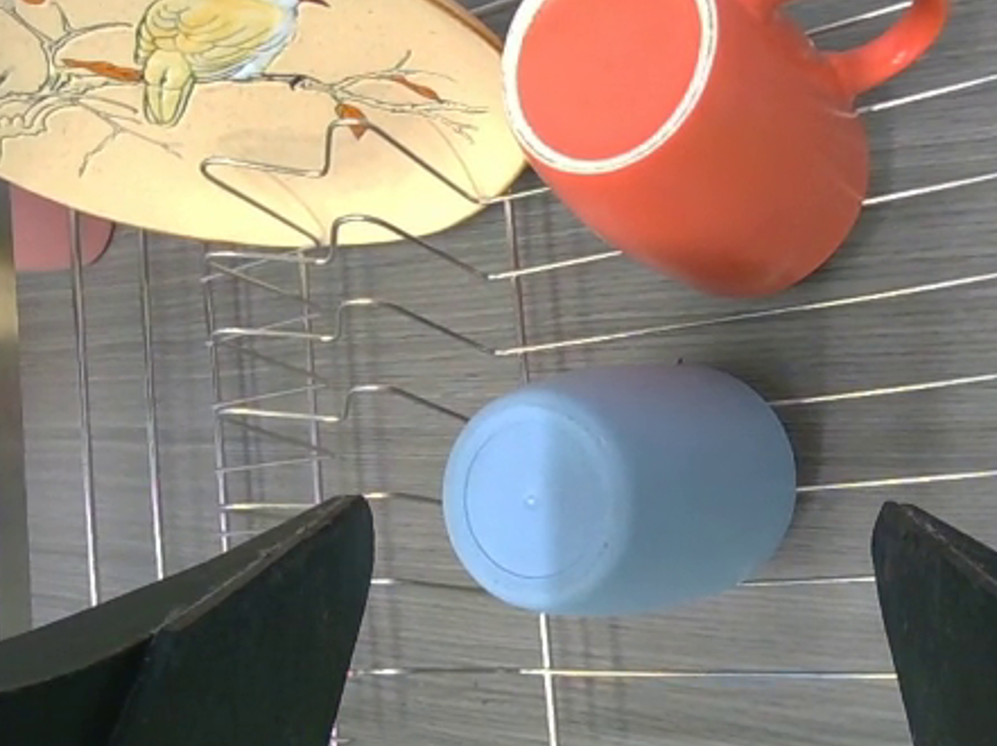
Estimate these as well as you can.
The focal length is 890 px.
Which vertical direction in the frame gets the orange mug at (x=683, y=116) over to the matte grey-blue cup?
down
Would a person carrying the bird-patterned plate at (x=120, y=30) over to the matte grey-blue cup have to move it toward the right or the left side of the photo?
right
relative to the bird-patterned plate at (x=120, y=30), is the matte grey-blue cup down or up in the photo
down
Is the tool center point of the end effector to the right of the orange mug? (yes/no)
no
